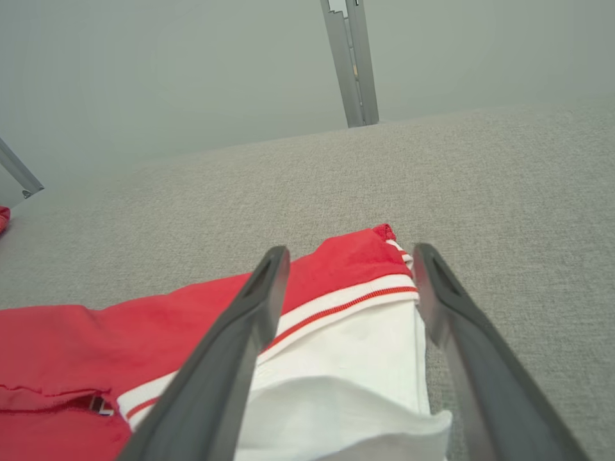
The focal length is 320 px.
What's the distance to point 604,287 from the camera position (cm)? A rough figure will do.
16 cm.
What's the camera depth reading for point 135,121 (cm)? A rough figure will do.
83 cm.
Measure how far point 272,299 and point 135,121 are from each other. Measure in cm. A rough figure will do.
90 cm.
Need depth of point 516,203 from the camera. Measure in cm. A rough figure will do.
22 cm.
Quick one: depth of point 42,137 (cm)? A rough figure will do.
91 cm.
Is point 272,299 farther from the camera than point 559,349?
No.
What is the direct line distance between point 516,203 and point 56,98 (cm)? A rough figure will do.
104 cm.
